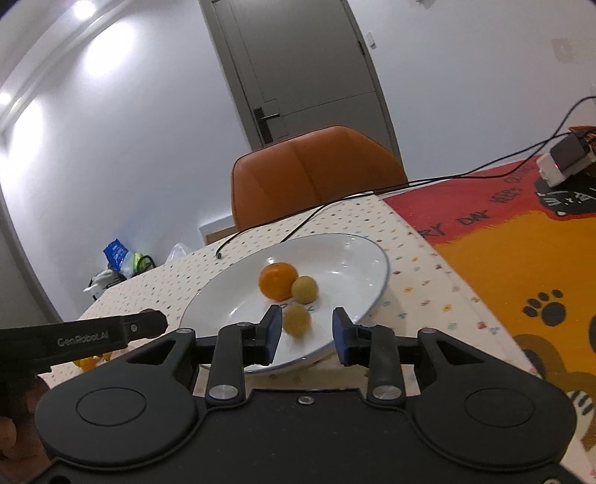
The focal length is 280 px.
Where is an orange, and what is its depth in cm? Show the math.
Location: (276, 279)
Opposite edges: (270, 298), (283, 262)
Apparent size = sqrt((283 - 270)**2 + (298 - 262)**2) = 38 px
Actual size ~ 4.0 cm
Depth = focal length * actual size / apparent size = 280 * 4.0 / 38 = 29.5 cm
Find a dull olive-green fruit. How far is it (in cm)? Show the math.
Location: (305, 289)
Opposite edges: (291, 290), (318, 290)
Apparent size = 318 - 291 = 27 px
Actual size ~ 2.6 cm
Depth = focal length * actual size / apparent size = 280 * 2.6 / 27 = 27.0 cm
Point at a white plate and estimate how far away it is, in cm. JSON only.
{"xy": [348, 267], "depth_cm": 28.5}
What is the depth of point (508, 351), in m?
0.139
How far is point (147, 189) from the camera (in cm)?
167.0
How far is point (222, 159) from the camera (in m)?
1.642
